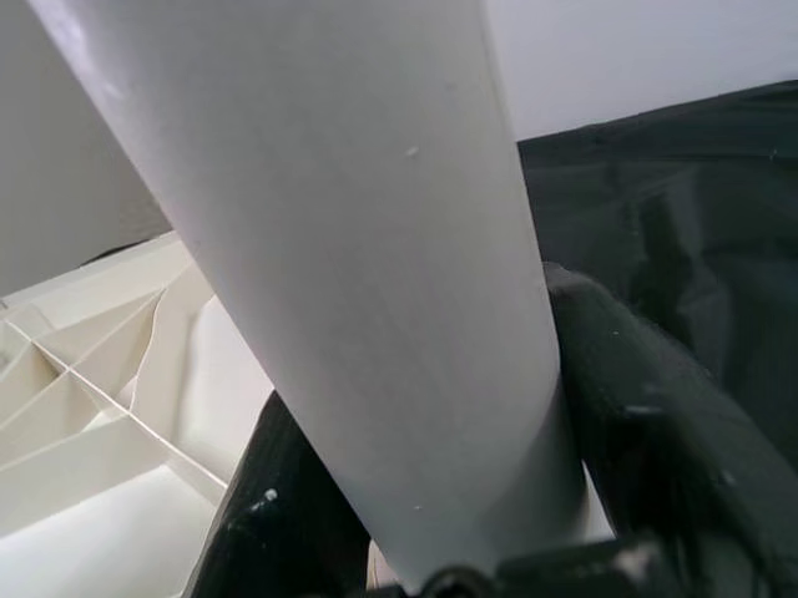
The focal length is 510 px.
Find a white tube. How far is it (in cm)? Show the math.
Position in the image: (322, 146)
Edge pixels: (230, 313), (509, 136)
Span in the image = sqrt((509 - 230)^2 + (313 - 136)^2) = 330 px
Physical span ≈ 3.8 cm
Depth = focal length * physical span / span in the image = 510 * 3.8 / 330 = 5.9 cm
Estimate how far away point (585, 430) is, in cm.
6.0
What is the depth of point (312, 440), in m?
0.062
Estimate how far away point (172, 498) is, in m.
0.257
